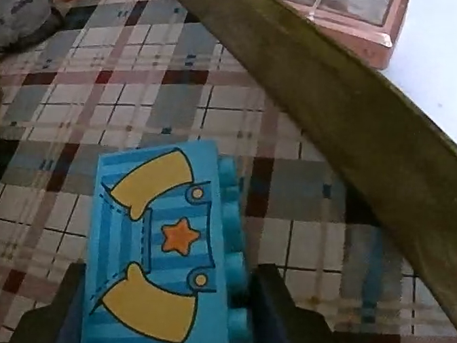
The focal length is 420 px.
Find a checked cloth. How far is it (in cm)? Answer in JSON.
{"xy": [136, 79], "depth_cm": 19.7}
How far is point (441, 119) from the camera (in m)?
0.13
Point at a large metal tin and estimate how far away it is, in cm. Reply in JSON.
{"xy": [355, 99], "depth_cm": 10.4}
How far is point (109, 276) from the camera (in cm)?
10.7
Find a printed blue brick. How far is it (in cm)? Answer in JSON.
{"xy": [166, 261], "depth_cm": 10.6}
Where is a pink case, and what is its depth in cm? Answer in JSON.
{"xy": [335, 9], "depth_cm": 14.9}
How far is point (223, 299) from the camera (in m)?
0.10
